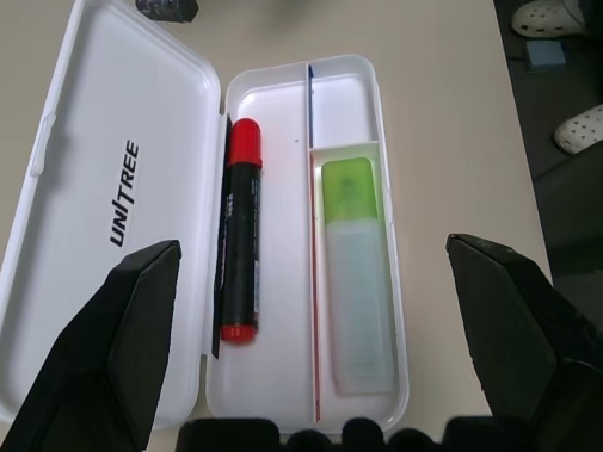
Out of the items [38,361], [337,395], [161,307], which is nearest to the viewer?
[161,307]

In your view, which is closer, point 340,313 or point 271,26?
point 340,313

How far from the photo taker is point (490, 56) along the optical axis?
0.279 meters

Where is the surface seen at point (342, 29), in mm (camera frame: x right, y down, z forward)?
(25, -125, 304)

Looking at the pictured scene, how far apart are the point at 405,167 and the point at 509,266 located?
0.159m

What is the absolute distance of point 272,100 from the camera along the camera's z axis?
0.281 m

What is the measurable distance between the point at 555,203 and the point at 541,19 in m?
0.880

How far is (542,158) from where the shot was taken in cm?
102.1

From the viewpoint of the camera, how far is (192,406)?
20.4 cm

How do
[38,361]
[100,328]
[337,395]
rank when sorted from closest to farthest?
[100,328] → [38,361] → [337,395]

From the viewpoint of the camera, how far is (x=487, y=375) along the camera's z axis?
0.102 m

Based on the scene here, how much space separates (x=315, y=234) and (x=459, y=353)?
0.086 meters

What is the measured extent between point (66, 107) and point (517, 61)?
3.823 feet

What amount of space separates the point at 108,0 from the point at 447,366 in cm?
22.7

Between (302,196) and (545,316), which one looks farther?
(302,196)

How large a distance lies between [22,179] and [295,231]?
0.172 metres

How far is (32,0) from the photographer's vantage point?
35.7cm

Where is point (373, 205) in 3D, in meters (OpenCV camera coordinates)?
(0.036, -0.010, 0.242)

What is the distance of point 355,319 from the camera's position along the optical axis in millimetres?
218

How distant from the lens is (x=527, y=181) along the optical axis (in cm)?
23.9

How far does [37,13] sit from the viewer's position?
1.146 feet

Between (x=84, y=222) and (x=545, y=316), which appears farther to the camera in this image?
(x=84, y=222)

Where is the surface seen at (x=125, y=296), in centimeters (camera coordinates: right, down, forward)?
(-3.5, 1.4, 9.2)
